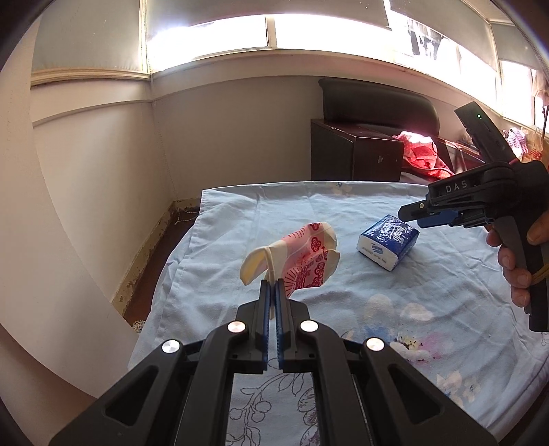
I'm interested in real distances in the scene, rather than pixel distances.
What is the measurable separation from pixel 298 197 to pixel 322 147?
689 millimetres

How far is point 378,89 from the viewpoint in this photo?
0.891 m

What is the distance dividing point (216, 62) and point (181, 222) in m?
1.012

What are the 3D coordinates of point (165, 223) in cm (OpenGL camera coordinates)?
(-67.6, 5.8, -121.2)

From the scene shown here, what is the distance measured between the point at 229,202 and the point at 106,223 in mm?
717

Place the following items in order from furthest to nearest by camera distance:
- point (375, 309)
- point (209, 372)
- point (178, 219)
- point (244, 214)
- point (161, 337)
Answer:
1. point (178, 219)
2. point (244, 214)
3. point (375, 309)
4. point (161, 337)
5. point (209, 372)

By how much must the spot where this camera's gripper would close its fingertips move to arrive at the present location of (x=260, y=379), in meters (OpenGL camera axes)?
(-0.009, -0.072, 0.002)

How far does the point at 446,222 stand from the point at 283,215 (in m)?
0.231

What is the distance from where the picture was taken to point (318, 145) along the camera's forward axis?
1005 millimetres

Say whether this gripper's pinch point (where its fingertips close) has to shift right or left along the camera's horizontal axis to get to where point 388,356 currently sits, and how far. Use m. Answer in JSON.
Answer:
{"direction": "right", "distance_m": 0.041}

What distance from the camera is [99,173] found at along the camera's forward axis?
0.628 m

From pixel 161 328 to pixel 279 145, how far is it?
4.035 feet

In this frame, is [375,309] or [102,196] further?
[102,196]

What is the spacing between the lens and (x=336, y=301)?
0.185 metres

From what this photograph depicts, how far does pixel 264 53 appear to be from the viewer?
83.9 centimetres

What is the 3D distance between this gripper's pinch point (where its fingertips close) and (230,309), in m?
0.075

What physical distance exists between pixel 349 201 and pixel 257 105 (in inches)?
39.42

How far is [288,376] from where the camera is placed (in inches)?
5.09

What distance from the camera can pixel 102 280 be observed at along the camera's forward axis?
2.034 feet

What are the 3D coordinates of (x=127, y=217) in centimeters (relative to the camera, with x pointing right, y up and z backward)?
(-69.7, 7.5, -84.2)

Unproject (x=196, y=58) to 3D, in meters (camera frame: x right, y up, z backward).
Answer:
(-0.436, 0.994, -0.835)

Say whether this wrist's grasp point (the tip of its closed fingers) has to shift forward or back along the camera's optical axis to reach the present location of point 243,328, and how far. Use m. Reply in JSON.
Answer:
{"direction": "back", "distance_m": 0.054}

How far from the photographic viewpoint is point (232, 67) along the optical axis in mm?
885

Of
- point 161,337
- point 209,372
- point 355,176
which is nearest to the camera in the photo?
point 209,372

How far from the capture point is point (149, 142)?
1007 millimetres

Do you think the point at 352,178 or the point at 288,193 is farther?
the point at 352,178

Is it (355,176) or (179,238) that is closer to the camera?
(355,176)
